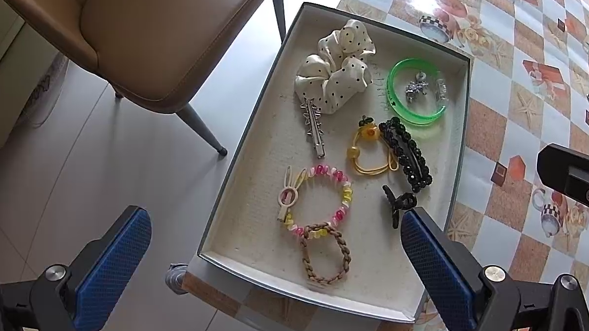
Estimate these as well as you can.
**Which border of the frame, right or left, lies nearest the black hair clip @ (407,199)?**
Right

**Assuming x increases rightward, does the black hair clip have a smaller x-coordinate than the image's centre pixel?**
No

